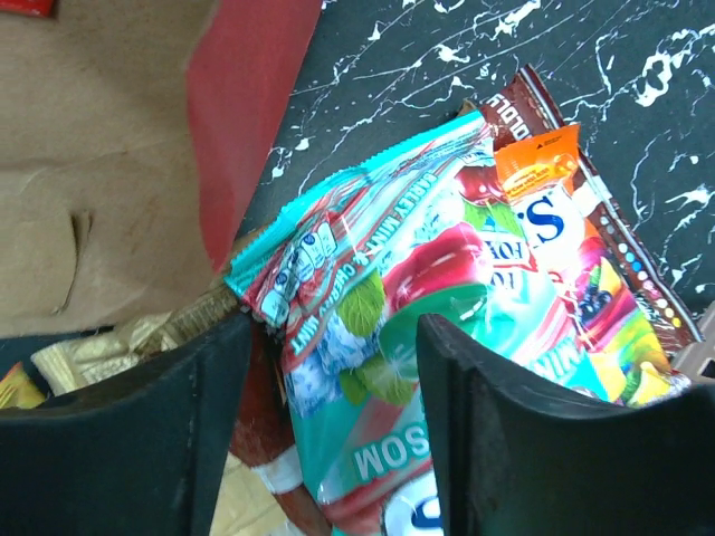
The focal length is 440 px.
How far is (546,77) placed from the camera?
0.28 metres

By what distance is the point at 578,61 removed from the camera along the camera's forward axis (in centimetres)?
28.9

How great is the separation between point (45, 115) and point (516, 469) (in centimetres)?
24.6

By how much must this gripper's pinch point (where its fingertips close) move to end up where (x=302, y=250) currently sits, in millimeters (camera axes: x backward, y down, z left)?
(-11, -25, 12)

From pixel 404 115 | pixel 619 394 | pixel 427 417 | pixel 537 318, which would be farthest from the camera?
pixel 404 115

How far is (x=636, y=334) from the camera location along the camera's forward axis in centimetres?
20.8

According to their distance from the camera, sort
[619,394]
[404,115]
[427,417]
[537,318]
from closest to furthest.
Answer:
1. [427,417]
2. [537,318]
3. [619,394]
4. [404,115]

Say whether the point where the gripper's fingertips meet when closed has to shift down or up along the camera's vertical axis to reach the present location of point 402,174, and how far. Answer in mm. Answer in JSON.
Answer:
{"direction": "up", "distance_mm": 54}

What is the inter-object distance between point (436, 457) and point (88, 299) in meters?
0.13

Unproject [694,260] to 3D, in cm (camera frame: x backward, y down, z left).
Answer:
(-30.0, -0.8, -23.2)

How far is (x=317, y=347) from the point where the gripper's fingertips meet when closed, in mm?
14

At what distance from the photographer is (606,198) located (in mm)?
229

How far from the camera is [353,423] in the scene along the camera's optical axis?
15.6cm

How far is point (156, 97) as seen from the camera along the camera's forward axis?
21.2 cm

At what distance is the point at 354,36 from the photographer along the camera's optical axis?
10.30 inches

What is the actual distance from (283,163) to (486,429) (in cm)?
20.3

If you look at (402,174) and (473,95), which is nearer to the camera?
(402,174)

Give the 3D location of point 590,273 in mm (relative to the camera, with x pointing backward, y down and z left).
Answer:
(-201, 0, -107)

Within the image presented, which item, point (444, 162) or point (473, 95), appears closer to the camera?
point (444, 162)

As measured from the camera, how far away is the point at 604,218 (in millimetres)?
234

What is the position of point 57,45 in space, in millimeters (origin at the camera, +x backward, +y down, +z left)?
(-223, -116, 154)

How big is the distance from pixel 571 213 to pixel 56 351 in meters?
0.23

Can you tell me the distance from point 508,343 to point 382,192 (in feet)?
0.23

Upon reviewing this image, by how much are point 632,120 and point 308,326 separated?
0.903 ft

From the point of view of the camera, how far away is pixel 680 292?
298 millimetres

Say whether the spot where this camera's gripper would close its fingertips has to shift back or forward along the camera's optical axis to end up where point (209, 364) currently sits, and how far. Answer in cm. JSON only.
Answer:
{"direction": "back", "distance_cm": 4.2}

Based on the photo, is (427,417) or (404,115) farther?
(404,115)
